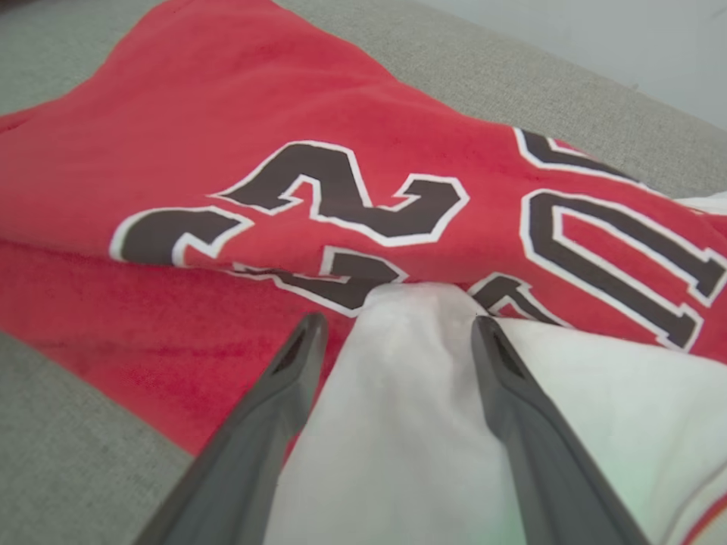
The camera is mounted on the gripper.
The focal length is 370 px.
the surface at x=282, y=169 compared to the surface at x=640, y=131, nearer:
The surface at x=282, y=169
extra camera distance the surface at x=19, y=82 compared to the surface at x=97, y=110:
3.6 cm
lens-to-surface at x=307, y=107 distance:
14.1 cm
additional distance the surface at x=721, y=98 beyond the surface at x=191, y=20:
14.5 cm
line length the surface at x=282, y=169 to the surface at x=307, y=107:
3.1 cm
the surface at x=19, y=82 → the surface at x=191, y=20 length:
9.2 cm
